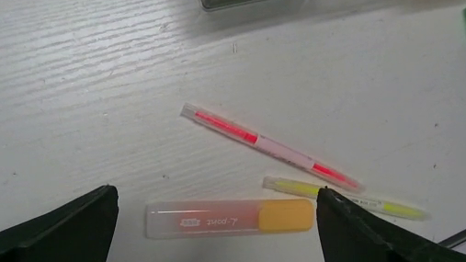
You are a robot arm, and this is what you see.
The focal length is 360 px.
Distance between end-effector fingertips and the yellow pen at (x=285, y=186)? No need to be exact. Reply in plain English.
Answer:
Distance from the fingertips to the yellow pen at (x=285, y=186): 5 inches.
Which way must you shift to be aligned with the orange-capped highlighter: left or right? Answer in a sentence.
Answer:
The orange-capped highlighter is positioned to the gripper's left.
What's the along-axis gap between the gripper tips and the pink pen at (x=210, y=119)? No need to be exact. Answer in a sentence.
Answer:
The approach-axis offset between the TCP and the pink pen at (x=210, y=119) is 4 inches.
